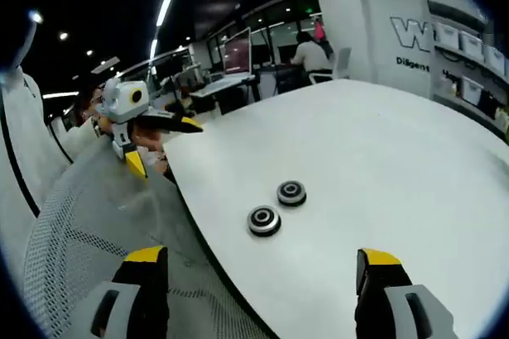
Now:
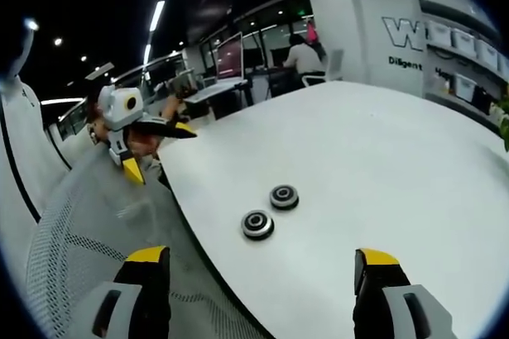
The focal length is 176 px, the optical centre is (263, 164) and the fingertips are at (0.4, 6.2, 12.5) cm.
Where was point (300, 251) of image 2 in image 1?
[306, 249]
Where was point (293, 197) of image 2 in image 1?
[301, 193]
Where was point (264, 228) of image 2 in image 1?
[271, 224]
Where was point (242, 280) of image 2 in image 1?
[247, 277]
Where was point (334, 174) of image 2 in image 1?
[342, 171]
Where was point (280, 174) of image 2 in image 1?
[287, 169]
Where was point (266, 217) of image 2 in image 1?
[273, 213]
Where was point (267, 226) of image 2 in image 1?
[274, 223]
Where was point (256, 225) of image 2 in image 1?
[263, 221]
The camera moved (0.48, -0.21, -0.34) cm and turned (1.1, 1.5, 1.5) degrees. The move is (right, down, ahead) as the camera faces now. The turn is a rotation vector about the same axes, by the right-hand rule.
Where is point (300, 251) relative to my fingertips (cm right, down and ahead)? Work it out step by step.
Same point in image 1: (306, 249)
Lens distortion: too large to triangulate
Depth ≈ 19.5 cm
Right of the camera ≈ 4.6 cm
Down from the camera ≈ 10.9 cm
From the fingertips = (right, down, depth) - fingertips = (4.6, 10.9, 19.5) - (0.4, 6.2, 12.5) = (4.2, 4.7, 7.0) cm
Between the fingers? no
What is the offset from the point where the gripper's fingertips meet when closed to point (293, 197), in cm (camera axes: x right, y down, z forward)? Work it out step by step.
Same point in image 1: (301, 193)
Lens distortion: small
Corrected for the turn = (301, 193) rotated by (-1.1, -1.5, -1.5) degrees = (297, 195)
Parallax in x = 297 - 293 = 4 px, too small to triangulate
Depth ≈ 25.0 cm
Right of the camera ≈ 4.4 cm
Down from the camera ≈ 4.8 cm
From the fingertips = (right, down, depth) - fingertips = (4.4, 4.8, 25.0) - (0.4, 6.2, 12.5) = (4.0, -1.4, 12.5) cm
Between the fingers? no
